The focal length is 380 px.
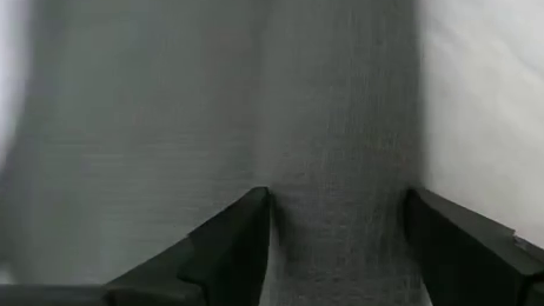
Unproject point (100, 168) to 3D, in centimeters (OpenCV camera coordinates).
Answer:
(-6.7, 0.6, 15.7)

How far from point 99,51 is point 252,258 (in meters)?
0.124

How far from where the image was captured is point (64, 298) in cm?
3.7

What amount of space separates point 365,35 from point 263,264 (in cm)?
8.0

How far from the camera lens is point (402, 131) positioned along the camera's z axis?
12.1 centimetres

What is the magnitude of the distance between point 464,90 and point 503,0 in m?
0.033

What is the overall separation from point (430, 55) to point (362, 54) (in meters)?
0.025

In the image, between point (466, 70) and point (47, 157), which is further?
point (47, 157)

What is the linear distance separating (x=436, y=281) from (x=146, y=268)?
2.62 inches

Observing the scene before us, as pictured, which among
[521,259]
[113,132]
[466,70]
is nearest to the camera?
[521,259]

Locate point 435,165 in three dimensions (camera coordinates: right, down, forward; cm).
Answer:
(5.4, 0.4, 12.1)

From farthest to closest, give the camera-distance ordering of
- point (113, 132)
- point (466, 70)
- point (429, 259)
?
1. point (113, 132)
2. point (466, 70)
3. point (429, 259)

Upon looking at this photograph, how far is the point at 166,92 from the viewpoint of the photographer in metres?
0.152

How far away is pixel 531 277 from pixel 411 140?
0.069m

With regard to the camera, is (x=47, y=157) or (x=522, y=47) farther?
(x=47, y=157)

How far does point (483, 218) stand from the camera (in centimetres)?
7.9

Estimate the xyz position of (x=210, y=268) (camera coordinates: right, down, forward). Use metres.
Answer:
(-0.010, 0.018, 0.063)

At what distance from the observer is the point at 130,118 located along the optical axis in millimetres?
156

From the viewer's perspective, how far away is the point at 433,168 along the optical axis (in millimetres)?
121

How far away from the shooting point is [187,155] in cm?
14.5

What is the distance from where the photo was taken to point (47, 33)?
0.177m

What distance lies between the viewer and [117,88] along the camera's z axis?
0.160 m
